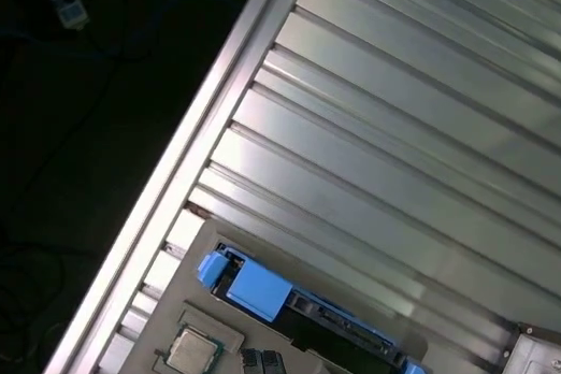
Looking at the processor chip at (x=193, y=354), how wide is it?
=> About 37 mm
